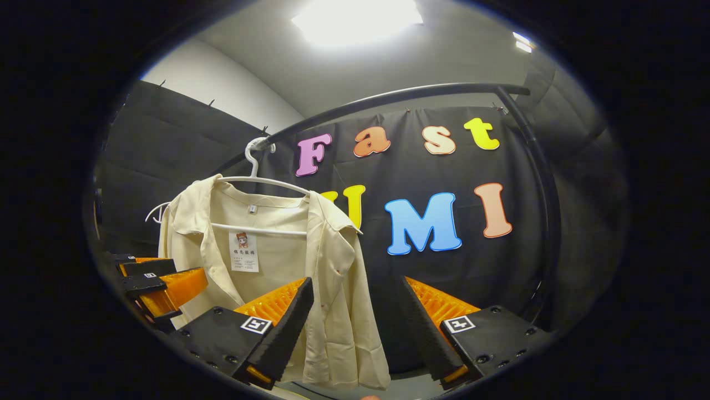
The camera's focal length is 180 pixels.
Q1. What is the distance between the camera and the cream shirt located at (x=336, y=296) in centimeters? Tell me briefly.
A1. Maybe 27.1cm.

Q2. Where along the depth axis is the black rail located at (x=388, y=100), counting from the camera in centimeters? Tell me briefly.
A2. That's 19.5cm.

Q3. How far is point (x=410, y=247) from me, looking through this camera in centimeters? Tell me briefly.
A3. Maybe 77.3cm.

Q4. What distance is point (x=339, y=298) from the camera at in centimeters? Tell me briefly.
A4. About 27.1cm from the camera.

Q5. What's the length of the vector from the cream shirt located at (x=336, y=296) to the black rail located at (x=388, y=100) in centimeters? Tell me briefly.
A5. ~35.6cm

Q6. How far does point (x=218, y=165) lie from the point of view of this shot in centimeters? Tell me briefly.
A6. I'd say 91.0cm.

